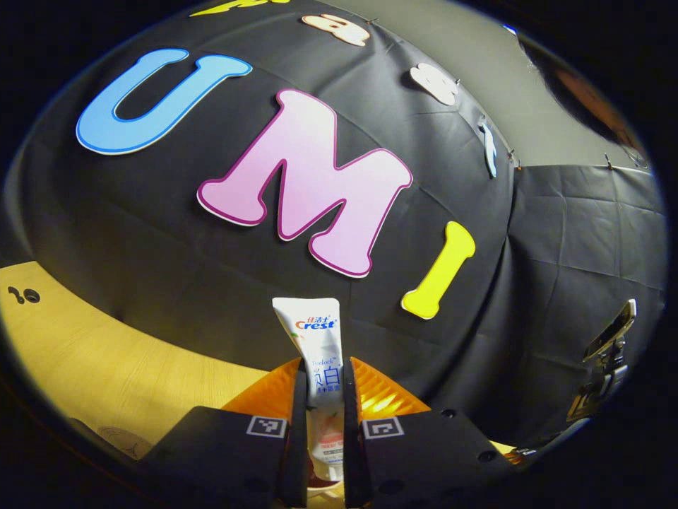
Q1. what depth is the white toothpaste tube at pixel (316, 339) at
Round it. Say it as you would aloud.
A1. twelve centimetres

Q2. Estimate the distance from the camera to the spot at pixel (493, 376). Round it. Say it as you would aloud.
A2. fifty-three centimetres

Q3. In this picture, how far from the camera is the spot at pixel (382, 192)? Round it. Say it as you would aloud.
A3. forty-six centimetres

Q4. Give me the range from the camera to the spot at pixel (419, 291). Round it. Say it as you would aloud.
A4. fifty-six centimetres

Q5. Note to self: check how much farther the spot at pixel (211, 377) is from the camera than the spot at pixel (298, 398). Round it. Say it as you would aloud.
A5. twenty-four centimetres

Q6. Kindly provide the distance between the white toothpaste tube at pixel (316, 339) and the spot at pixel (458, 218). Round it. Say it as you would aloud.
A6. sixty-two centimetres

